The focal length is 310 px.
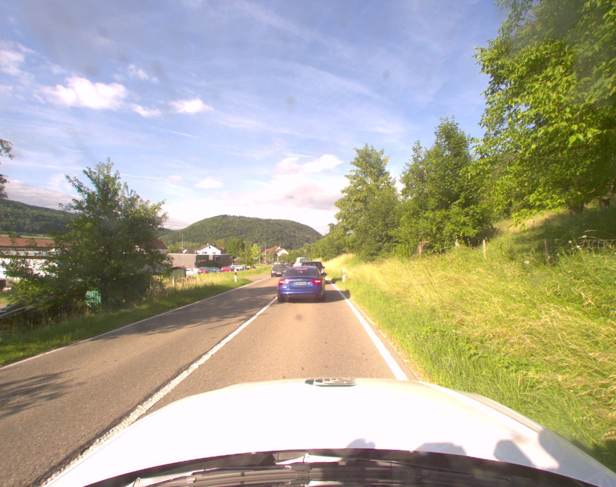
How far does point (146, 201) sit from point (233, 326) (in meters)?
7.76

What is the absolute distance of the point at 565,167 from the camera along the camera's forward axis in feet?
19.8

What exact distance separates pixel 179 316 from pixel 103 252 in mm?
4755

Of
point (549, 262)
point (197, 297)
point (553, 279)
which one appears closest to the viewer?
point (553, 279)

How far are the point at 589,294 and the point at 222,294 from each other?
545 inches

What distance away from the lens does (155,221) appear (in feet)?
39.4

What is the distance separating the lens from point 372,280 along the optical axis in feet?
57.4

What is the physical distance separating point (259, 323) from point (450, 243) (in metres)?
12.5

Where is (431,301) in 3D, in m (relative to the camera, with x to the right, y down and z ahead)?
(3.35, 1.55, 8.06)

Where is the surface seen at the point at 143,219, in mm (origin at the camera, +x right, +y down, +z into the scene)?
(-5839, -824, 11542)

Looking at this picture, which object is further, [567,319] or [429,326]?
[429,326]

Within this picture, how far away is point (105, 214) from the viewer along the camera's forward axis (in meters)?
11.5

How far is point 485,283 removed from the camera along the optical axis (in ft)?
26.6

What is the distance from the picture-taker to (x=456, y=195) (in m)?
16.6

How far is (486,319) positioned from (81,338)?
27.6ft

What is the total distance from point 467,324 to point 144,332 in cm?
695

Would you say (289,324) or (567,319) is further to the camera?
(289,324)

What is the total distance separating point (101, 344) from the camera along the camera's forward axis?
6.11 metres

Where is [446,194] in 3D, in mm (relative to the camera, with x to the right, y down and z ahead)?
(7676, -2665, 16667)

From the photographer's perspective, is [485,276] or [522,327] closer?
[522,327]

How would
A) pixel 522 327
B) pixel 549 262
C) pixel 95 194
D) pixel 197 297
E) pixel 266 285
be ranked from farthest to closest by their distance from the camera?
1. pixel 266 285
2. pixel 197 297
3. pixel 95 194
4. pixel 549 262
5. pixel 522 327

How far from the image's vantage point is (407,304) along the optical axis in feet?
29.7

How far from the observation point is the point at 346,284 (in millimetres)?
17879
